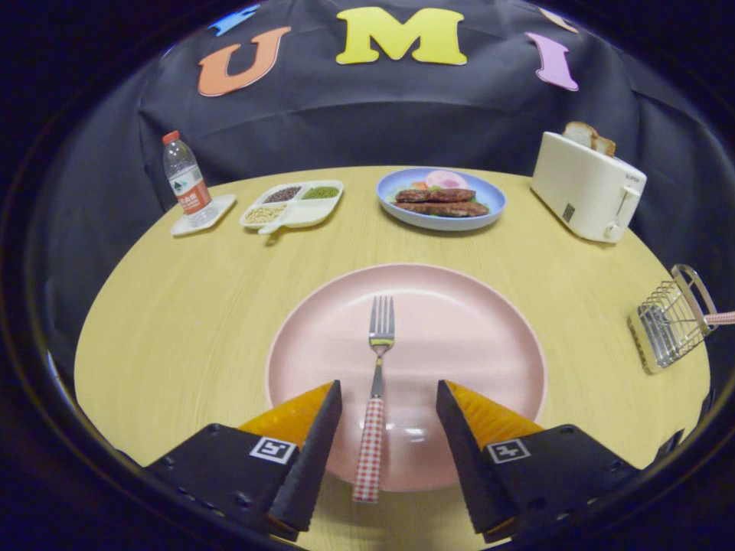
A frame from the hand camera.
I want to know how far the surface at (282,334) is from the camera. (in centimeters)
Approximately 17.5 centimeters.
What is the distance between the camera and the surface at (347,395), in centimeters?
Approximately 15.8 centimeters.
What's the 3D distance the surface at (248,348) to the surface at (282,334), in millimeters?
Approximately 59 millimeters.
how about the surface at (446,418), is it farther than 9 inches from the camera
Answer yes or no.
No.
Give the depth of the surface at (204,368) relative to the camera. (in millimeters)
Approximately 183 millimeters.
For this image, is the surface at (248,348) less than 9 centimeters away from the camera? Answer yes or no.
No.
